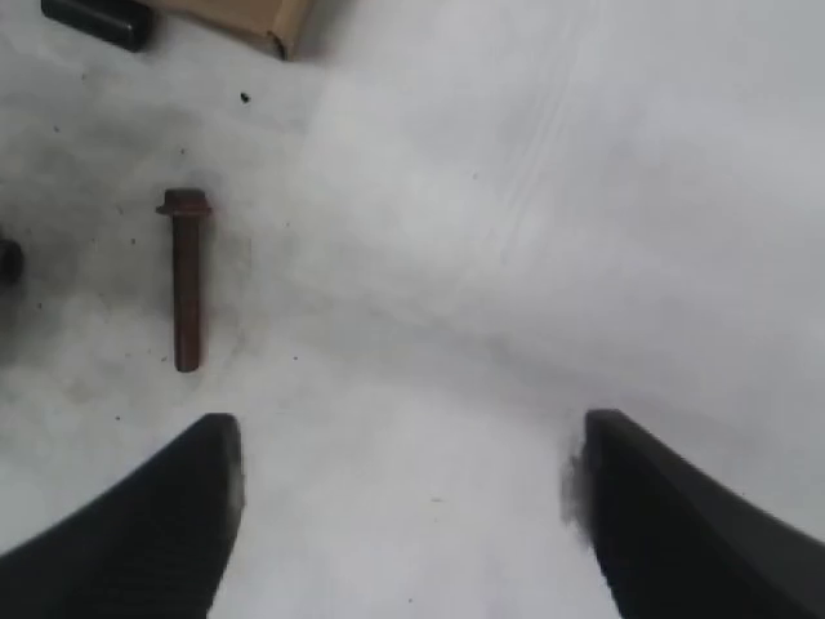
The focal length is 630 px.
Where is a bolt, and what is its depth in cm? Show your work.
Location: (187, 206)
Endpoints: (183, 188), (183, 372)
Size in pixels = 372 - 188 = 184 px
Real size: about 7.3 cm
Distance = focal length * real size / size in pixels = 630 * 7.3 / 184 = 25.0 cm
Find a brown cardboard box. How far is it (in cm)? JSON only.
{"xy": [271, 22], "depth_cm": 21.2}
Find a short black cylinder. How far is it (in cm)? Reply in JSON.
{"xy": [121, 22], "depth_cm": 22.9}
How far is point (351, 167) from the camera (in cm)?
25.8
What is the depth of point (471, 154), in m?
0.261
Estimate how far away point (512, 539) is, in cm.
28.3
